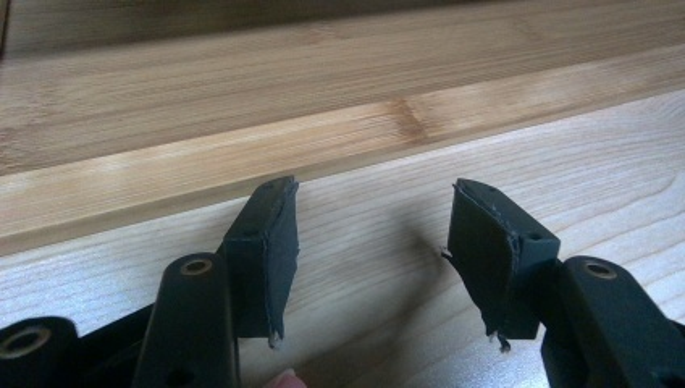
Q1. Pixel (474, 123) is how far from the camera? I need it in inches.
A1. Roughly 5.2 in

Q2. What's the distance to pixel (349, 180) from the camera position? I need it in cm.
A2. Roughly 12.4 cm

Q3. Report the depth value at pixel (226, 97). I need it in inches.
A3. Roughly 5.2 in

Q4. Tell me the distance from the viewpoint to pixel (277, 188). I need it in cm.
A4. Roughly 9.2 cm

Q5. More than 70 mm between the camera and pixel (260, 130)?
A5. Yes

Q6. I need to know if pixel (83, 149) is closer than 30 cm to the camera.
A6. Yes

